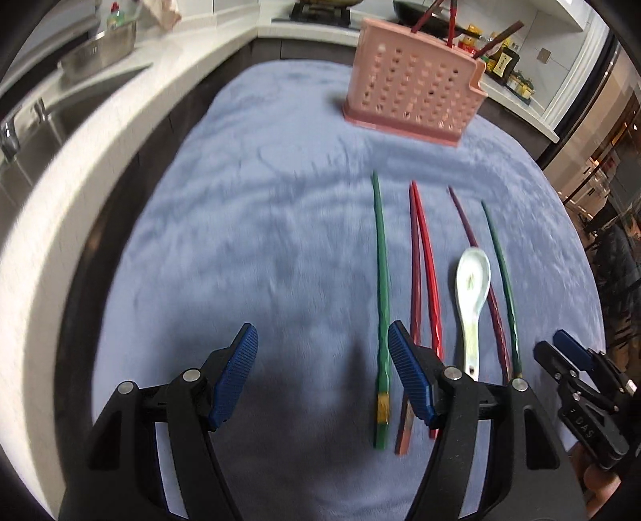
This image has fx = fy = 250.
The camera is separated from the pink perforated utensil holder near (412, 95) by 24.1 cm.
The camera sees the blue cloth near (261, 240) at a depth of 18.0 cm.
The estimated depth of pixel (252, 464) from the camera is 11.1 cm.
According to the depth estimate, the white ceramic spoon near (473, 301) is 18.1 cm from the camera.
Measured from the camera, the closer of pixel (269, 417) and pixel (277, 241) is pixel (269, 417).
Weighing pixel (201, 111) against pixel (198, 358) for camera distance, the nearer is pixel (198, 358).
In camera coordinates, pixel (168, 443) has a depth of 10.5 cm.
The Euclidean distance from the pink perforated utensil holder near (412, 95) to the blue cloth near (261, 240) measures 25.4 cm.
